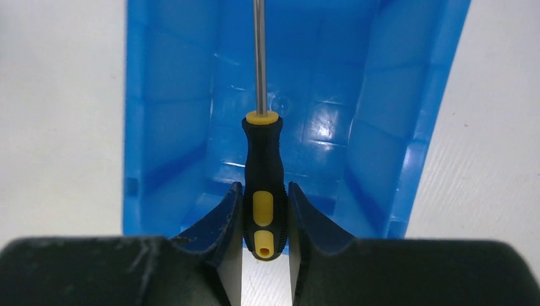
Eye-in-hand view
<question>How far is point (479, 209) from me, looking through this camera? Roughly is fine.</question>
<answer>25 centimeters</answer>
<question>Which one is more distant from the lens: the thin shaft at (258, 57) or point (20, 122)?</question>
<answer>Point (20, 122)</answer>
